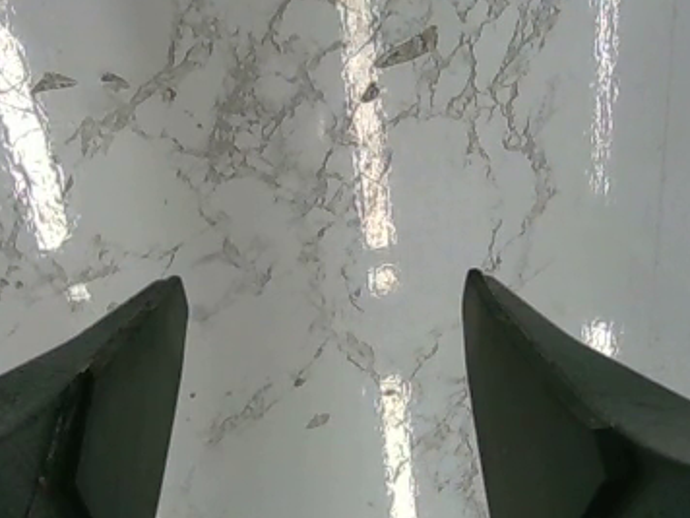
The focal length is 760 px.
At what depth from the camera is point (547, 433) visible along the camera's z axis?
0.310ft

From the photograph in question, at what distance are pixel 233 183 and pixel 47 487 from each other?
21.0 cm

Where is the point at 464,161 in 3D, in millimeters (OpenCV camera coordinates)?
(48, -39, 305)

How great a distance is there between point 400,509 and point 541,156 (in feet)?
0.616

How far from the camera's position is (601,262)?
0.348 meters

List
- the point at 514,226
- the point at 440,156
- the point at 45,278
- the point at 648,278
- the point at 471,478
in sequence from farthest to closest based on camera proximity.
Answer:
the point at 471,478 > the point at 648,278 > the point at 514,226 > the point at 440,156 > the point at 45,278

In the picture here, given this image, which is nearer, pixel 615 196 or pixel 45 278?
pixel 45 278

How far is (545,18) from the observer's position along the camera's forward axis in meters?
0.286

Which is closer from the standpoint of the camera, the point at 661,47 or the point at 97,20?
the point at 97,20

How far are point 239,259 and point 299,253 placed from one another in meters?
0.024

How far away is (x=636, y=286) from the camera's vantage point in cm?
36.0

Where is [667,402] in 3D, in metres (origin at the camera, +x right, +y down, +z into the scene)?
(0.037, 0.016, 0.088)

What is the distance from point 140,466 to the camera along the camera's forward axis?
11.6cm

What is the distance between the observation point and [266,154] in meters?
0.281

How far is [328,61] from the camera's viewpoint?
271mm

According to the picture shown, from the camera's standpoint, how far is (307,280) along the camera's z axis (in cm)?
31.0

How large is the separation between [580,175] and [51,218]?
21.3 cm

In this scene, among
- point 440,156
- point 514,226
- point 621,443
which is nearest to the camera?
point 621,443

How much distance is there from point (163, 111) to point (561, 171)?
0.165m

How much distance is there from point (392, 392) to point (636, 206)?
137mm

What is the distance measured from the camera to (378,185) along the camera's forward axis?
0.981 feet

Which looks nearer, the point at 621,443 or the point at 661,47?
the point at 621,443

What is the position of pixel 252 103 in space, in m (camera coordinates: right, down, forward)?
(-0.033, -0.056, 0.271)
